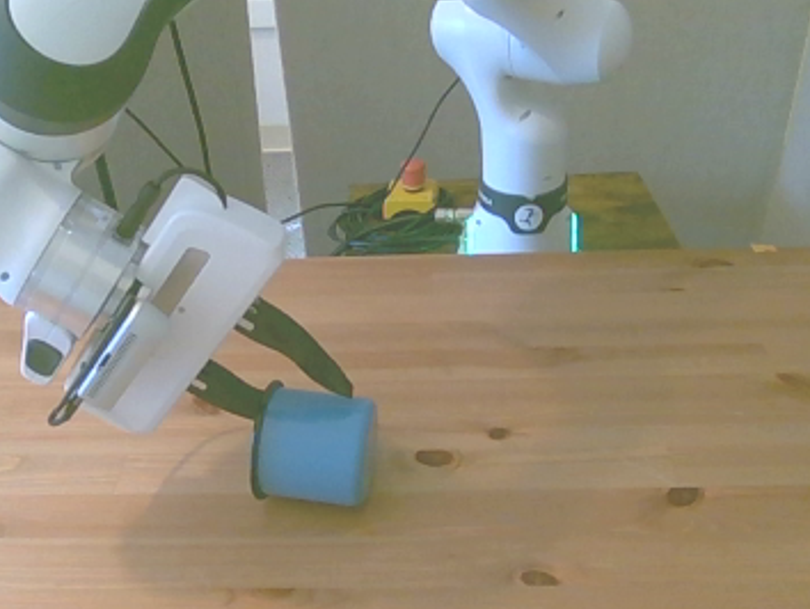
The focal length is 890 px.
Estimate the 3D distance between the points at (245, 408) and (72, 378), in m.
0.12
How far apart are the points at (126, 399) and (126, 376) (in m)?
0.02
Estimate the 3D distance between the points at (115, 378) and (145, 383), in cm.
2.1
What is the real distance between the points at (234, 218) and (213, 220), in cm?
1.5
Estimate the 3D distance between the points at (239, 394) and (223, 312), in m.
0.08
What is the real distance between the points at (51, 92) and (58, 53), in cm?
2.1
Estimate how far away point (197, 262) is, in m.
0.56
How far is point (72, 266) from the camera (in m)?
0.54
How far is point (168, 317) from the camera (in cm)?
58.1
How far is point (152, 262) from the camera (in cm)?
55.5
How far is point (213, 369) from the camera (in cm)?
63.3
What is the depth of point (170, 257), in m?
0.55
